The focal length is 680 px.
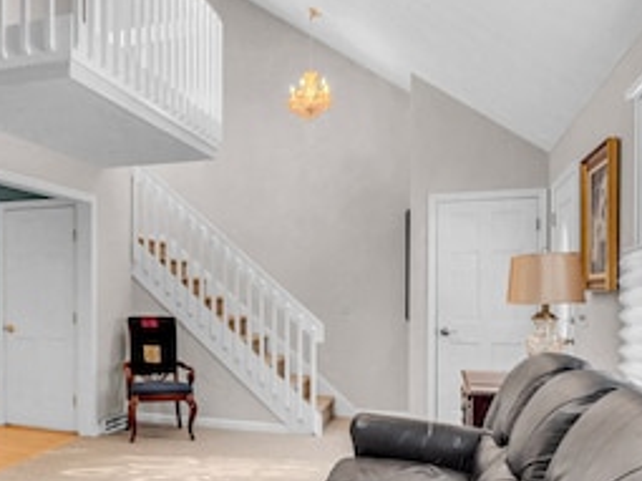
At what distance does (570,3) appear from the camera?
328 cm

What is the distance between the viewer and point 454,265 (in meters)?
5.83

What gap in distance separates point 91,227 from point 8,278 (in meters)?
0.96

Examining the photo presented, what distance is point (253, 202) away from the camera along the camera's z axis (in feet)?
23.1

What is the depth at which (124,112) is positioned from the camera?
3.75 meters

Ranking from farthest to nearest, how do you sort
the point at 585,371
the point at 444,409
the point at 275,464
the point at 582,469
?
the point at 444,409, the point at 275,464, the point at 585,371, the point at 582,469

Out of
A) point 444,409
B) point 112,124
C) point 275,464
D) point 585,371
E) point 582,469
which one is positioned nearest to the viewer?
point 582,469

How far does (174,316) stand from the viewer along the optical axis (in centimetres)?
604

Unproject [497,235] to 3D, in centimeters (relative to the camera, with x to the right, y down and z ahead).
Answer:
(128, -1, 576)

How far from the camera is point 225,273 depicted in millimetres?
6250

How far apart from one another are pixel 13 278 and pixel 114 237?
96 cm

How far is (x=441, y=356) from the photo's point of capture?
5.85m

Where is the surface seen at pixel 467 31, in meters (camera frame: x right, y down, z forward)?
(0.73, -1.11, 4.09)

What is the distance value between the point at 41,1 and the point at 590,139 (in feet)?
14.5

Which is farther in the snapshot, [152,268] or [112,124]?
[152,268]

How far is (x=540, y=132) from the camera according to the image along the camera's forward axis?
532 centimetres

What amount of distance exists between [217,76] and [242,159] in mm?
1732

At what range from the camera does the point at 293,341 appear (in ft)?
21.3

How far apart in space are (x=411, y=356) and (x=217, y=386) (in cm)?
166

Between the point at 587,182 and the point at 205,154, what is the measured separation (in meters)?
2.40

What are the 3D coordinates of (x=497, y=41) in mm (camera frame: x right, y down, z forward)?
(870, -1034, 4051)

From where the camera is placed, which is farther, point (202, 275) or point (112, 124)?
point (202, 275)

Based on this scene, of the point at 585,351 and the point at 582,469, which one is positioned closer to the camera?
the point at 582,469
